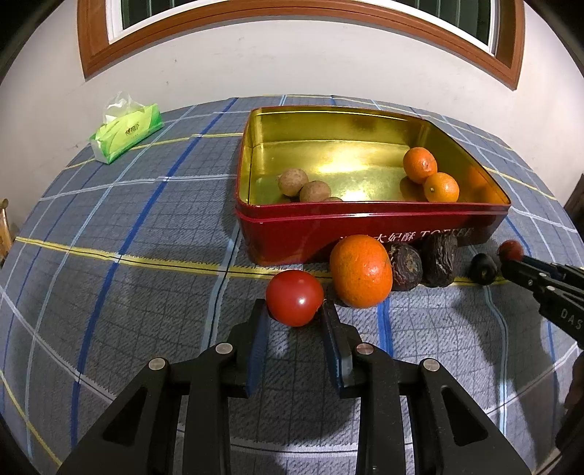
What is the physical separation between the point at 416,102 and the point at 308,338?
73.8 centimetres

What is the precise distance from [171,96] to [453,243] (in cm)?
74.1

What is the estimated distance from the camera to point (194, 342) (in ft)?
0.38

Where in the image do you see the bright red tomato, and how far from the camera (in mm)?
[295,297], 109 mm

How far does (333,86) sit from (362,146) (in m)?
0.40

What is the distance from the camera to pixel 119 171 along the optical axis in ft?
0.81

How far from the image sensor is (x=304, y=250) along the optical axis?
0.453 feet

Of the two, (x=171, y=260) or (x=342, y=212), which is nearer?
(x=342, y=212)

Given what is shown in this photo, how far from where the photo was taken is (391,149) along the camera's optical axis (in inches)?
10.12

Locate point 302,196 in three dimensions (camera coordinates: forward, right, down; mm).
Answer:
(169, 6, -39)

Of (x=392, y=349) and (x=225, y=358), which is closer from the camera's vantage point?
(x=225, y=358)

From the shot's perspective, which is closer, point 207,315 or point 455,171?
point 207,315

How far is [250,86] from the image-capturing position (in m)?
0.50

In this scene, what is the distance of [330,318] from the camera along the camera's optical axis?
0.329 feet

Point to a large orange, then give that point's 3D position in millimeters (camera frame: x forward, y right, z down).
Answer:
(361, 270), at (107, 33, 11)

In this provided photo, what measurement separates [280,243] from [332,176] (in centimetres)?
11.6

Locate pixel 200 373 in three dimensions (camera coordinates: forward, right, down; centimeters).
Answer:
(6.1, -3.1, 4.2)

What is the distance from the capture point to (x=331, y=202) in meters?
0.11

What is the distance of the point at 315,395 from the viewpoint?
3.92 inches
